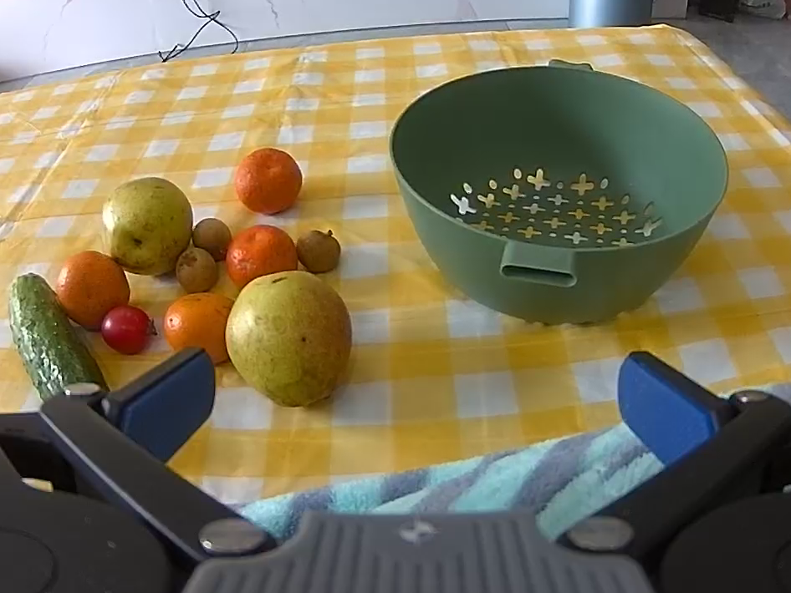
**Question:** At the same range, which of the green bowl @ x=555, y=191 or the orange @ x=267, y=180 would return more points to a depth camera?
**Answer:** the green bowl

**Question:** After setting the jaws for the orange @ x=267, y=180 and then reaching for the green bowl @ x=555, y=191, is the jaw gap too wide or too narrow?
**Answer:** too narrow

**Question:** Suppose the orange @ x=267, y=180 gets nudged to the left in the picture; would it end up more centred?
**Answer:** no

